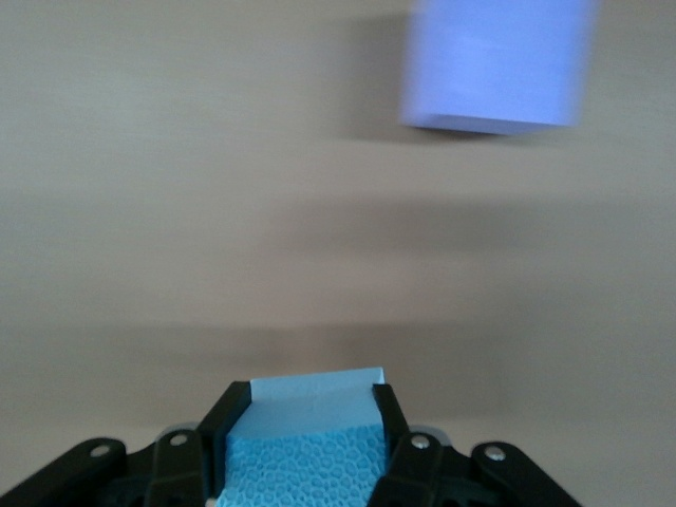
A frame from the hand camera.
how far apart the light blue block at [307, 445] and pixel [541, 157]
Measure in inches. 8 in
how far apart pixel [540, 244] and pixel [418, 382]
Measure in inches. 5 in
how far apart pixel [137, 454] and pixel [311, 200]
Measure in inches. 6 in
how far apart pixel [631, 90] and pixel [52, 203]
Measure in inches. 13 in
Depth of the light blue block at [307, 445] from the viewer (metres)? 0.12 m
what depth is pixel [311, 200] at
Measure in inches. 9 in
